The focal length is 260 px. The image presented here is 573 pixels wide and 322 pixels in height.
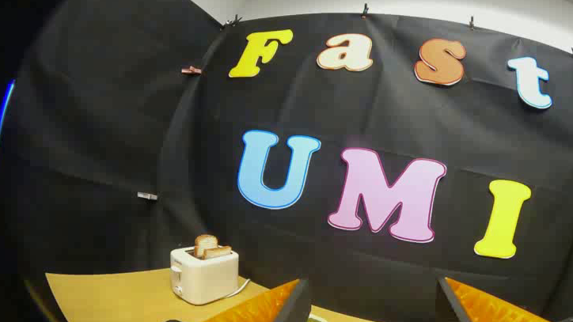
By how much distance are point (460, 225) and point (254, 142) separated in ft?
2.64

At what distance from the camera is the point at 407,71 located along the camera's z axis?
83.1cm

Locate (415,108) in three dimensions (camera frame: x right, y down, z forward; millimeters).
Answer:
(421, -212, 783)

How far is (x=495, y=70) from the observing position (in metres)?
0.69

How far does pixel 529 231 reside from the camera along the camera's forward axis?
0.52m

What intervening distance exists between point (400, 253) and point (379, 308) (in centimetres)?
23.4

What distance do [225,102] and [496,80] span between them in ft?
3.72

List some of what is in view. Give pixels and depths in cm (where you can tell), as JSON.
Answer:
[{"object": "table", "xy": [102, 308]}, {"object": "cream toaster", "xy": [204, 275], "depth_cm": 63.6}]

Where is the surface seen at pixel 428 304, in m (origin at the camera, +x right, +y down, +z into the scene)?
(0.403, 0.529, 0.605)

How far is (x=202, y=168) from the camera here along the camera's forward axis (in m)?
1.11

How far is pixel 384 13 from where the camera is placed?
3.284 ft

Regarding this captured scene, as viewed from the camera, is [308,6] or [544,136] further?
[308,6]

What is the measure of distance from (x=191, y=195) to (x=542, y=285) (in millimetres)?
1485

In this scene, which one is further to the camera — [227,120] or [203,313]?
[227,120]

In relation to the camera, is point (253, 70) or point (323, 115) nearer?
point (323, 115)

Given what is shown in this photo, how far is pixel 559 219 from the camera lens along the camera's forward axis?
1.530ft

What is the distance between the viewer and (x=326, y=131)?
89.2 cm

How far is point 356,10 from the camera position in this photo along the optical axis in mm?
1072
